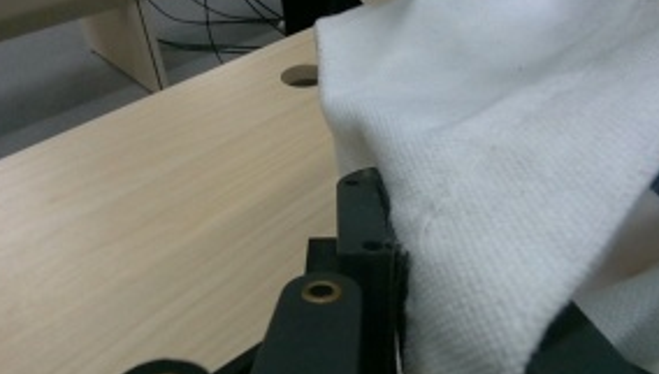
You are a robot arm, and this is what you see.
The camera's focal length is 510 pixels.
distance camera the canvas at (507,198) 80 millimetres
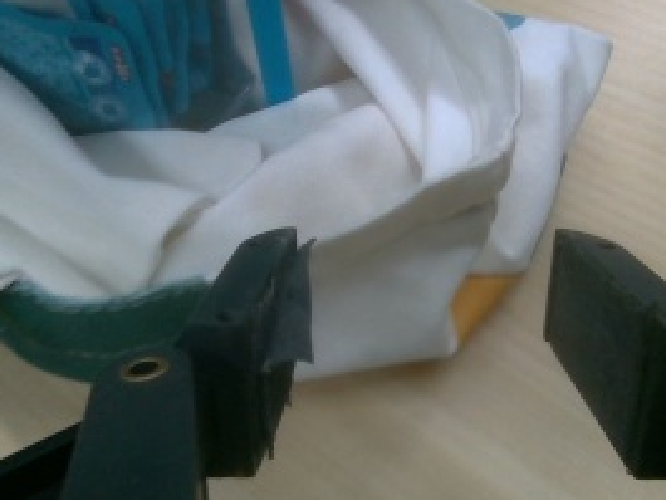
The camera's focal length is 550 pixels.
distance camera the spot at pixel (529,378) 179 millimetres
